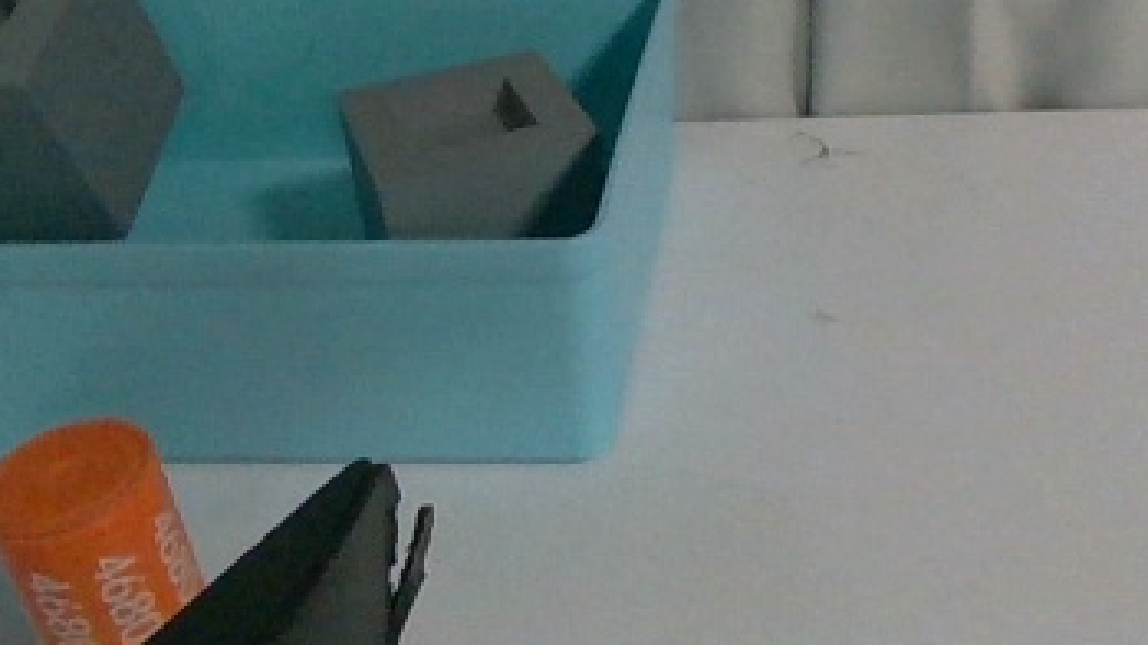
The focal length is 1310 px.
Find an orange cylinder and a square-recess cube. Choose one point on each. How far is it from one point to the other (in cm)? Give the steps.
Orange cylinder: at (77, 505), depth ≈ 35.9 cm
Square-recess cube: at (462, 153), depth ≈ 51.3 cm
Offset across the image ≈ 12.3 cm
Depth offset = 51.3 - 35.9 = 15.4 cm
Distance = √(offset across the image² + depth offset²) = √(12.3² + 15.4²) = 19.7 cm
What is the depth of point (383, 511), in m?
0.098
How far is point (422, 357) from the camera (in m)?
0.454
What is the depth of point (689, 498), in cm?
46.9
